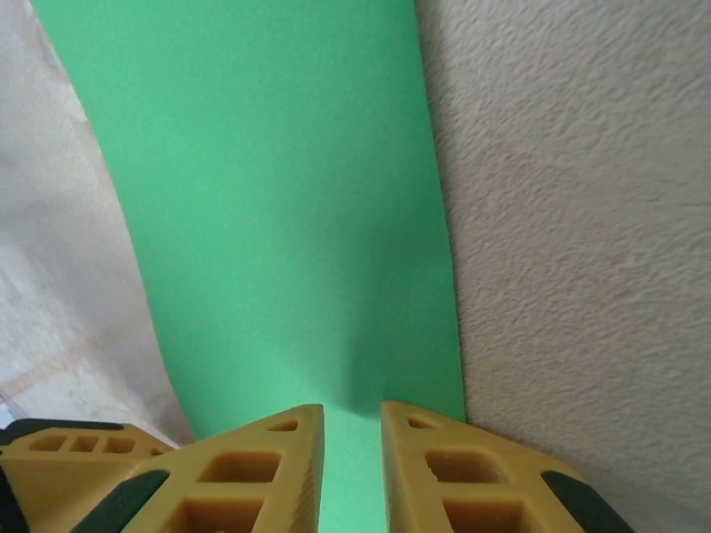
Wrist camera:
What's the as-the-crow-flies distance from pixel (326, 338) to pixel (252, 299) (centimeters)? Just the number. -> 2
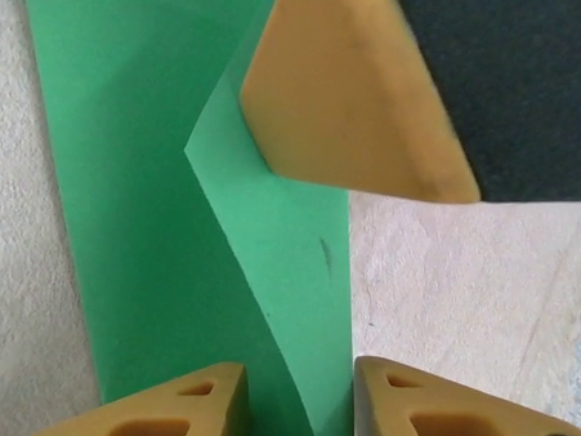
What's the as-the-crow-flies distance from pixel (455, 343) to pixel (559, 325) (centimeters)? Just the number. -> 6
